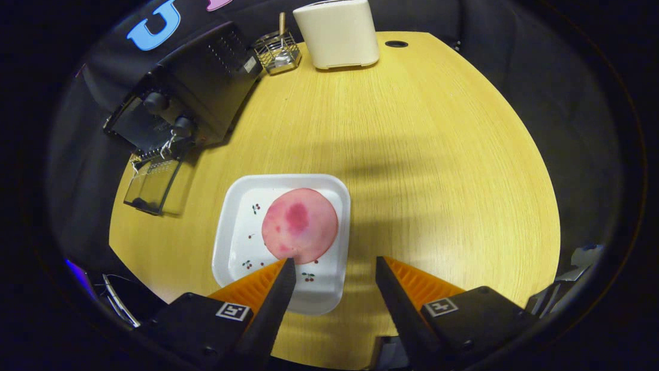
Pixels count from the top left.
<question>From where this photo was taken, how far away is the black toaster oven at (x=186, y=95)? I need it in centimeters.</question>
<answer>Roughly 18.4 cm</answer>
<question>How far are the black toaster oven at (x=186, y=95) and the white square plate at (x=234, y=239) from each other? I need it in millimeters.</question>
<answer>Roughly 228 mm</answer>
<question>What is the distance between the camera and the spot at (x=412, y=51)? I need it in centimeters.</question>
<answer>Roughly 28.6 cm</answer>
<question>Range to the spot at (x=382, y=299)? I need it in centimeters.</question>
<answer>Roughly 14.7 cm</answer>
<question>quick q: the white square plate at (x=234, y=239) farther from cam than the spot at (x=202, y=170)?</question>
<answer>No</answer>
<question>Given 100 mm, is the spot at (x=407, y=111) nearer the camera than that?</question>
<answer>No</answer>
